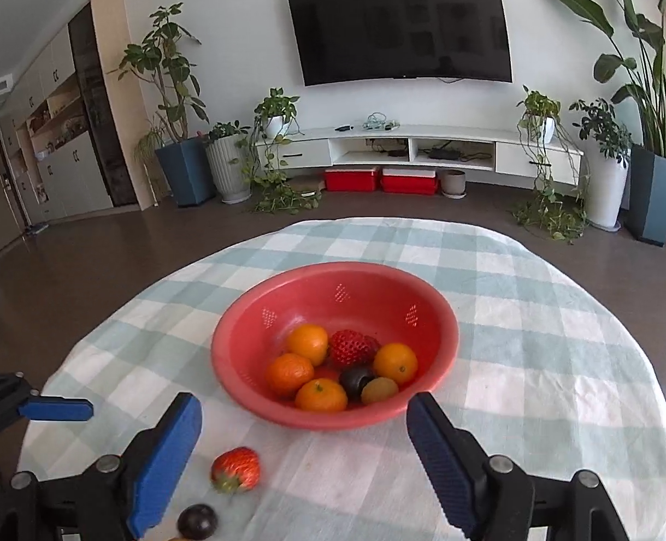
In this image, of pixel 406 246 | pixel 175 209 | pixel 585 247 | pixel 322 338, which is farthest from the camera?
pixel 175 209

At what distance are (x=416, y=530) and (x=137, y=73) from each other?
3227 mm

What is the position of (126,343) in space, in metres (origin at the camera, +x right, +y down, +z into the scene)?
(-0.252, 0.084, 0.348)

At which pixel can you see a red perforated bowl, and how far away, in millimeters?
(247, 394), 201 millimeters

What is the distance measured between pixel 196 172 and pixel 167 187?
0.696 metres

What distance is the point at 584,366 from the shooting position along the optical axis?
0.818ft

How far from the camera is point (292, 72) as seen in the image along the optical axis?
2046 mm

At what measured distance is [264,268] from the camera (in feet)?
1.530

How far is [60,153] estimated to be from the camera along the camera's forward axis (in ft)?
9.350

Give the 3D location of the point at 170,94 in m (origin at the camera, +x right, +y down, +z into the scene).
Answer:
(-1.310, -1.531, 2.303)

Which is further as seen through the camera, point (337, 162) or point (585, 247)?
point (337, 162)

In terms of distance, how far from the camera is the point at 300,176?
2.361m

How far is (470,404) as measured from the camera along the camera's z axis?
9.45 inches

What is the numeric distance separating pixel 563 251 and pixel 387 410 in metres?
1.609

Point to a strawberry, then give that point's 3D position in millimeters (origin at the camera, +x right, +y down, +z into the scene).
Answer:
(237, 469), at (-61, 130, 184)

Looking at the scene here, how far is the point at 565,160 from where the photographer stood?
144.4 cm

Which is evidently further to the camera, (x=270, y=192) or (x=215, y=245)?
(x=270, y=192)

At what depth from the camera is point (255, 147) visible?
2135 mm

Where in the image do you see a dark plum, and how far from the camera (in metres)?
(196,521), 0.152 metres

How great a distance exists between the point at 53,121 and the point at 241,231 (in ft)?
11.072
